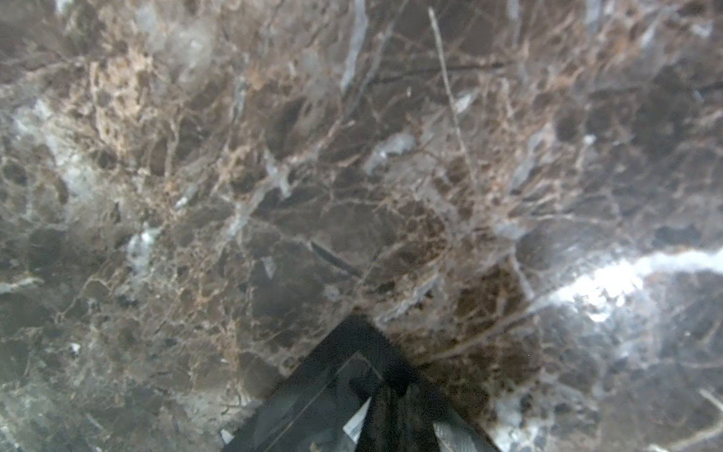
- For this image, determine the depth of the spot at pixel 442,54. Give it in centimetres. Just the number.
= 7
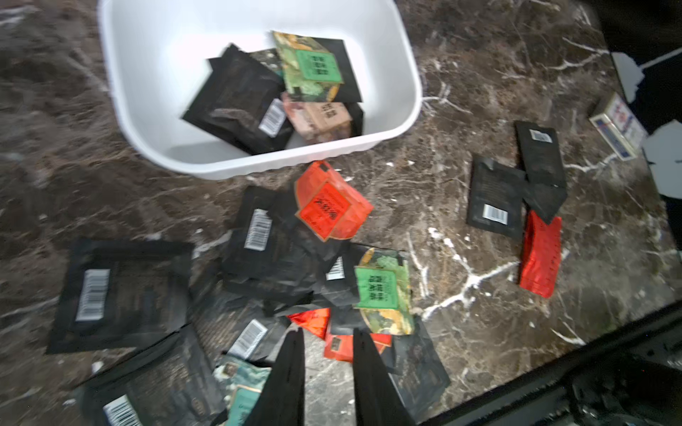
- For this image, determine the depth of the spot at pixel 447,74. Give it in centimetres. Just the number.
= 33
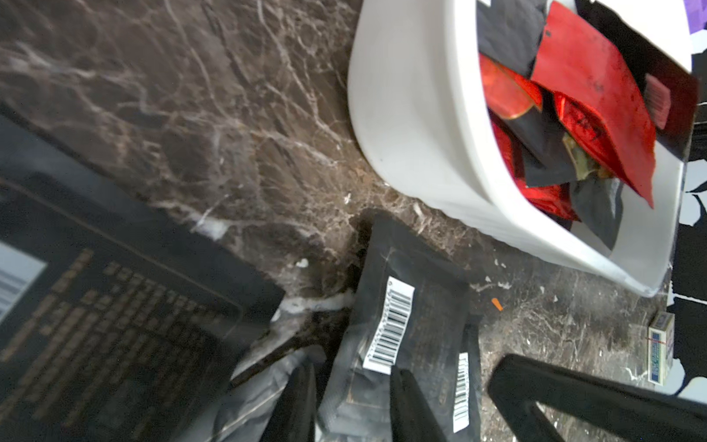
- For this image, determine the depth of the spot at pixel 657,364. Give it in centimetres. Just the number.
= 44
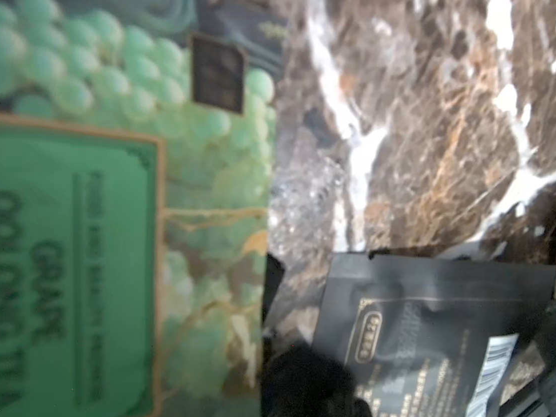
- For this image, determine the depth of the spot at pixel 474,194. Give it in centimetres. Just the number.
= 9
